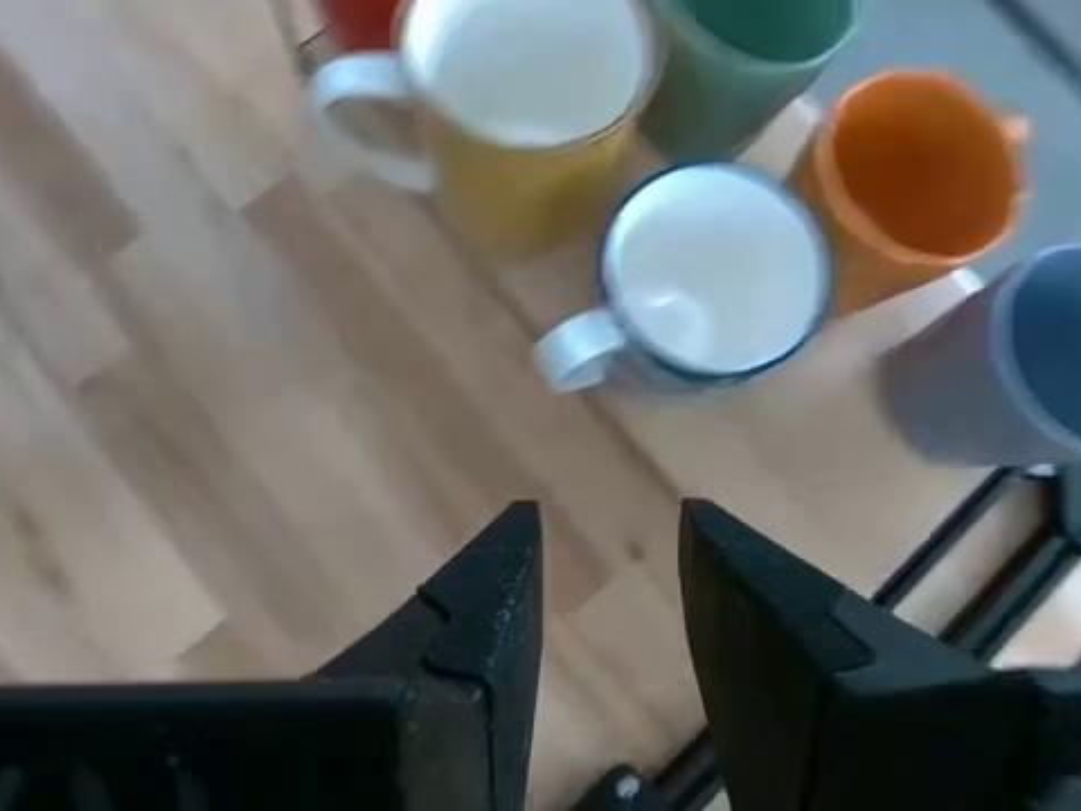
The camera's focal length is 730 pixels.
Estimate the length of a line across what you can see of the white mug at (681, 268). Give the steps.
Physical size ~ 8.2 cm
Edge pixels: (680, 168), (683, 389)
Apparent size = sqrt((683 - 680)**2 + (389 - 168)**2) = 221 px
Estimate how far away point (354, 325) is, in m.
0.400
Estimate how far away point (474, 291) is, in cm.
41.2
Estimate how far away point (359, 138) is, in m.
0.300
